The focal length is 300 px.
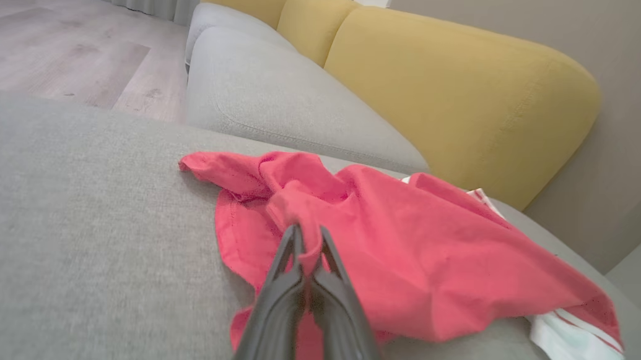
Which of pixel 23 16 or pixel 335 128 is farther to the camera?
pixel 23 16

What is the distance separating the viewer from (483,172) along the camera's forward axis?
0.758m

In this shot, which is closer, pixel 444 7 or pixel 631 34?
pixel 631 34

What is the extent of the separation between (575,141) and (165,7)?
3.505 m

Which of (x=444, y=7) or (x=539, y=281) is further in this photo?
(x=444, y=7)

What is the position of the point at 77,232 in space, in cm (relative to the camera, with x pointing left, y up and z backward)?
(14.0, -3.0, -16.3)

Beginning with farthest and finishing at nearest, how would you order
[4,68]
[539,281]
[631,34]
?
[4,68] → [631,34] → [539,281]

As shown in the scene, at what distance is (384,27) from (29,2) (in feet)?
7.609

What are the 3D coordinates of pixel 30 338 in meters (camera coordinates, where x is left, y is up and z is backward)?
(0.123, -0.067, -0.112)

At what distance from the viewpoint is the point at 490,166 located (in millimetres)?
750

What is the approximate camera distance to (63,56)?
1.340 m

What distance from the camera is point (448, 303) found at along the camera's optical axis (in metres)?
0.214

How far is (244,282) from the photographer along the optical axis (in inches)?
6.99

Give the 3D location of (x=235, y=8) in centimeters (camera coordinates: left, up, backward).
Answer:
(67.2, 135.8, -248.5)

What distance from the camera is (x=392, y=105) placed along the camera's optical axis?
105.6cm

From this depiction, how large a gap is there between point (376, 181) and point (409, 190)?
3.2 centimetres

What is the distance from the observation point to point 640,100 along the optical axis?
0.733 m

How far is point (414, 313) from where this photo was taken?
145mm

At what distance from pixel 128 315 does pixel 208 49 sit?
101.2 centimetres

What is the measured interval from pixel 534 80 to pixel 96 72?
1613mm

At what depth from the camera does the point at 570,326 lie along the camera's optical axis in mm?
245

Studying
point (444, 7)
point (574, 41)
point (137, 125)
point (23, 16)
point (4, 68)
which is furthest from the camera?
point (23, 16)

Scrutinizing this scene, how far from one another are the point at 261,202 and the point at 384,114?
91.5 centimetres
